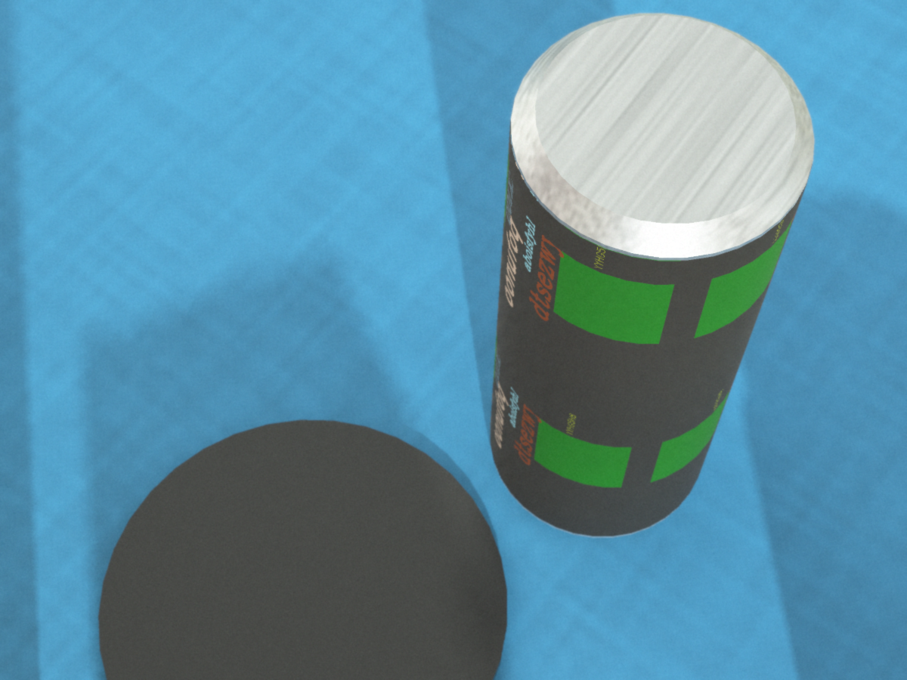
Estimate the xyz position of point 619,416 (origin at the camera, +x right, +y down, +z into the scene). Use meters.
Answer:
(0.033, 0.015, 0.303)

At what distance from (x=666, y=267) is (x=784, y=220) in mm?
23

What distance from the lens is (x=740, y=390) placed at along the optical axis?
385 millimetres

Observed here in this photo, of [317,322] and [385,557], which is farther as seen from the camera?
[317,322]

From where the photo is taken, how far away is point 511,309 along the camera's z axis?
29.9 cm

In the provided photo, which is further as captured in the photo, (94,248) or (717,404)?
(94,248)

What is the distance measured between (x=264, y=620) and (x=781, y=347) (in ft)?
0.490

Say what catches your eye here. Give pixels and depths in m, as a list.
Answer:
- can (636, 261): 0.253 m

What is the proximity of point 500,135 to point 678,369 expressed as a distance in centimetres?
15.3

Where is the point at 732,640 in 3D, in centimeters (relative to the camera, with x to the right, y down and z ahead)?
(6.5, 7.0, 35.3)

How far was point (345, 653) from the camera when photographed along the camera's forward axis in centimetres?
34.6

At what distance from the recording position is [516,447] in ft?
1.120

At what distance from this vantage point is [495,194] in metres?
0.414

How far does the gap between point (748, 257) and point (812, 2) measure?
8.51 inches

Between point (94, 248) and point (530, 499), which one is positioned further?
point (94, 248)

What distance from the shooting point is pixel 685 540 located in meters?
0.365

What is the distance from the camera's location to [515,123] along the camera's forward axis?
0.263 m

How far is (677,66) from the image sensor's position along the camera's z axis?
26.5 centimetres
